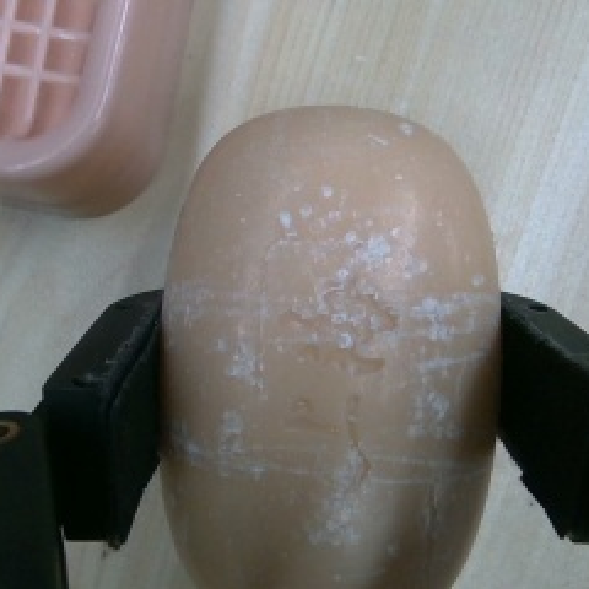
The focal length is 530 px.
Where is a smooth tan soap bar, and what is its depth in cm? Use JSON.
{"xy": [332, 303], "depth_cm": 7.4}
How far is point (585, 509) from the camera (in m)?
0.071
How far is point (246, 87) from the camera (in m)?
0.134
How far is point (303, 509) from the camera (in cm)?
7.4
